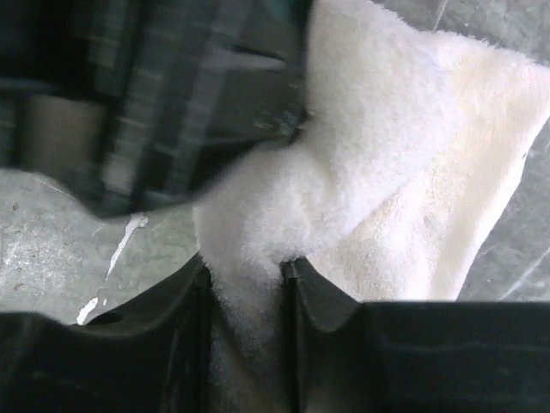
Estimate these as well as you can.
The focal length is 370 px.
What is the distance between the camera and the towel at [412, 172]? A rough figure will do. Tell me briefly. Looks like 12cm.
depth from camera for point [534, 58]
A rough figure will do. Tell me briefly. The camera is 18cm from point [534, 58].
Distance from camera to point [49, 265] minus distance to point [302, 25]: what is it? A rough figure will do. Tell me briefly. Point [49, 265] sits 6cm further back.
Can you measure point [354, 248] to the towel at [412, 172]? A rough figure will do. Tell me briefly. I'd say 6cm.
Which one is closer to the lens, point [227, 206] or point [354, 248], in this image? Tell me briefly. That would be point [227, 206].
